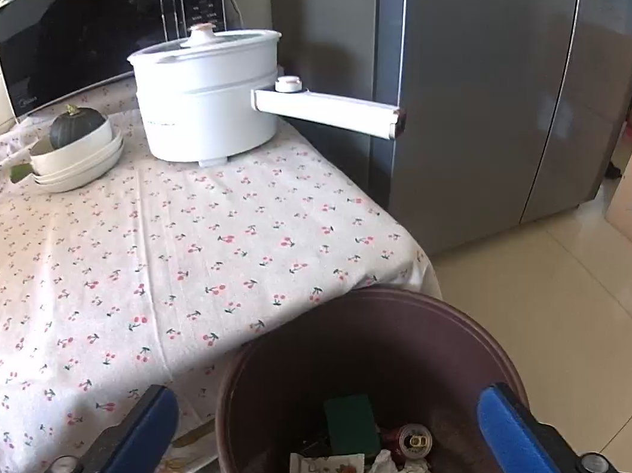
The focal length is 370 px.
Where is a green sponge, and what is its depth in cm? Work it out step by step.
Pixel: (351, 427)
Edges: (328, 431), (375, 423)
Span in pixels = sqrt((375 - 328)^2 + (431 - 423)^2) = 48 px
Physical span: about 6.0 cm
Distance = focal length * physical span / span in pixels = 370 * 6.0 / 48 = 46.2 cm
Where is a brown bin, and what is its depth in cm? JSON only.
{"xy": [424, 362], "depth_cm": 39.1}
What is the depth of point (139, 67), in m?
0.40
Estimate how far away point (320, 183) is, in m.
0.46
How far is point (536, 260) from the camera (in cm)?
79.2
